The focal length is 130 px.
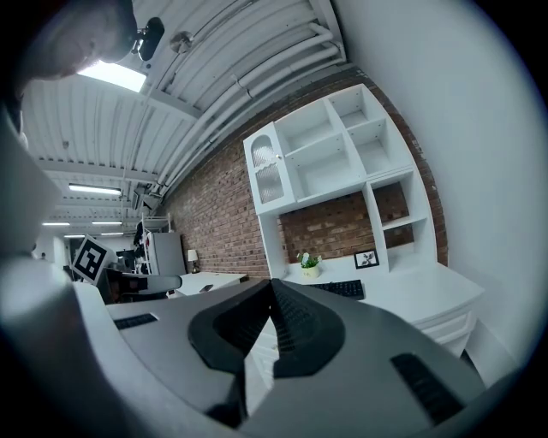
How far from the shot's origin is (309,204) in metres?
0.901

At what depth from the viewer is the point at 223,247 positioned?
1.525 m

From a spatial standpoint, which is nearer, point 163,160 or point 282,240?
point 282,240

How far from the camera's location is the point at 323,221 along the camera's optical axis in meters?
0.971

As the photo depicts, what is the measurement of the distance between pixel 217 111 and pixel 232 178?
0.971m

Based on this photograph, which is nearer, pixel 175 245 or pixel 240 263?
pixel 240 263

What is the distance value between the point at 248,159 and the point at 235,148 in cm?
75.1

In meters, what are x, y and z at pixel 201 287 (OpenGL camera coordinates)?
(-0.689, -0.664, -1.027)

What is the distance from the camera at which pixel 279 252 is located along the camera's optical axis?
0.999 m

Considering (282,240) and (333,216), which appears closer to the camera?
(333,216)

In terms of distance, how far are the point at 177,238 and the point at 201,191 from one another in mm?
1079

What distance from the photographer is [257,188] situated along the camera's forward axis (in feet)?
2.923

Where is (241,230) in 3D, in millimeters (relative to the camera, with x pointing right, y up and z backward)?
(-364, -156, -1380)

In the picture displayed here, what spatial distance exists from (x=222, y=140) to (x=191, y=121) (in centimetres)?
50.4

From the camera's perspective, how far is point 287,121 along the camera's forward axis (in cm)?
83.8

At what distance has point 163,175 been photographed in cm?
184.5

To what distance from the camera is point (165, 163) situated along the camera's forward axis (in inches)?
81.79

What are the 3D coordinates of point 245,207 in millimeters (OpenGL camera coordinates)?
(-322, 95, -1364)

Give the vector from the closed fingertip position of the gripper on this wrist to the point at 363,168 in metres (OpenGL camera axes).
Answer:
(0.469, 0.306, -0.472)

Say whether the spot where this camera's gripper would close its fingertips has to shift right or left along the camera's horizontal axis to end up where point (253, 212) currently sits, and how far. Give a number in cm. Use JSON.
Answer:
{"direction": "left", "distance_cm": 21.1}

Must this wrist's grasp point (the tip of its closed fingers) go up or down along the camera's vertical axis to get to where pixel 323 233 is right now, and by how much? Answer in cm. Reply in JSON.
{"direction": "down", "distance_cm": 7.9}

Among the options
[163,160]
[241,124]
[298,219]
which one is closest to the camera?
[298,219]

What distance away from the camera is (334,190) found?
0.657 m

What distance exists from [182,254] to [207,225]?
1.065 m

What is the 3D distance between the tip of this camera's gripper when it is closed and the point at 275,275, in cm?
84.7

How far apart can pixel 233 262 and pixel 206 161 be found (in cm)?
156.0

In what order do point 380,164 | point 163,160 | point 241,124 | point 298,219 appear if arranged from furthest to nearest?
point 163,160
point 241,124
point 298,219
point 380,164
